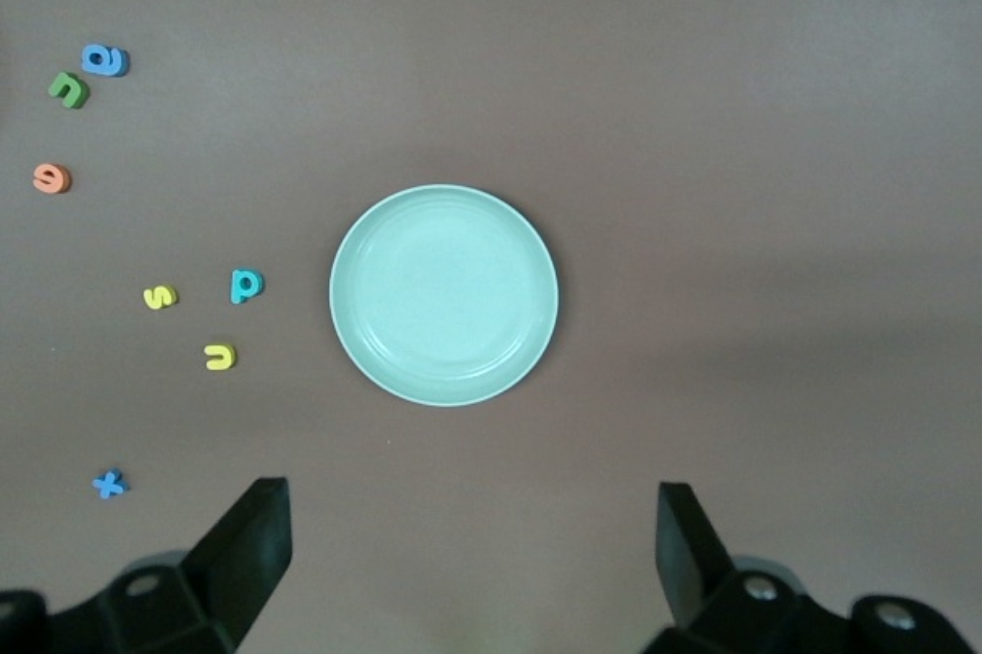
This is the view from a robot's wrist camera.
Q1. how far sideways is the green plate @ [443, 275] from the tool tip
Give it in centimeters.
A1. left by 5.5

Q2. How far is the green plate @ [443, 275] from the tool's pointing line, up or down, in the wrist camera image? Give it in centimeters.
A2. up by 0.8

Q3. Quick check: fingertips to the green plate @ [443, 275], along the approach axis, how far? Give it in centimeters. Leave out the unit.
A3. 40.0

